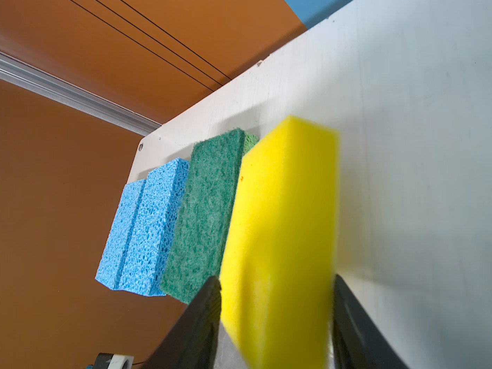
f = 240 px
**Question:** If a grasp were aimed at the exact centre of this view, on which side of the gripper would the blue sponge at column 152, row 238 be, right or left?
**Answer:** left

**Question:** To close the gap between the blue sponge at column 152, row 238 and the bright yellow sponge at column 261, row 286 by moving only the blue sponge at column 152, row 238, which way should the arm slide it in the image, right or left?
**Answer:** right

